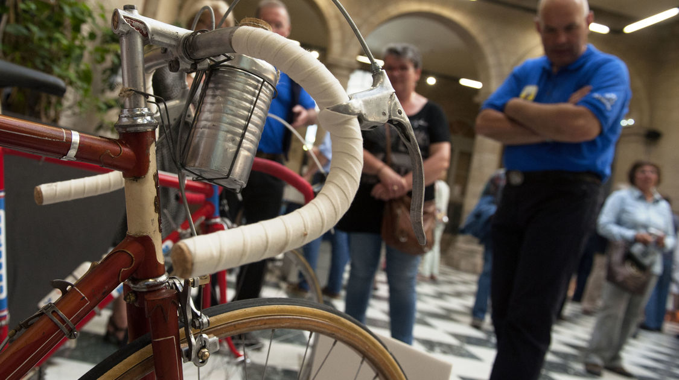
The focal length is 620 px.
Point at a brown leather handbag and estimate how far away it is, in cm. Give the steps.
Pixel: (402, 220)
Opposite edges: (385, 126), (416, 254)
Size in the image = sqrt((416 - 385)^2 + (254 - 126)^2) = 132 px
Physical size ≈ 56.6 cm
Distance from the camera = focal length * physical size / size in the image = 620 * 56.6 / 132 = 265.8 cm
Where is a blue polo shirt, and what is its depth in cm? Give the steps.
Pixel: (560, 91)
Opposite edges: (504, 166), (624, 64)
Size in the image = sqrt((624 - 504)^2 + (166 - 64)^2) = 157 px
Physical size ≈ 59.5 cm
Distance from the camera = focal length * physical size / size in the image = 620 * 59.5 / 157 = 235.0 cm
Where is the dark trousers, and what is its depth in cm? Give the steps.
Pixel: (256, 212)
Opposite edges: (247, 298), (266, 175)
Size in the image = sqrt((266 - 247)^2 + (298 - 175)^2) = 124 px
Physical size ≈ 58.5 cm
Distance from the camera = focal length * physical size / size in the image = 620 * 58.5 / 124 = 292.5 cm
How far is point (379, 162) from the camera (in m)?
2.70
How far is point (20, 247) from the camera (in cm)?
229.0
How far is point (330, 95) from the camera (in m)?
1.14
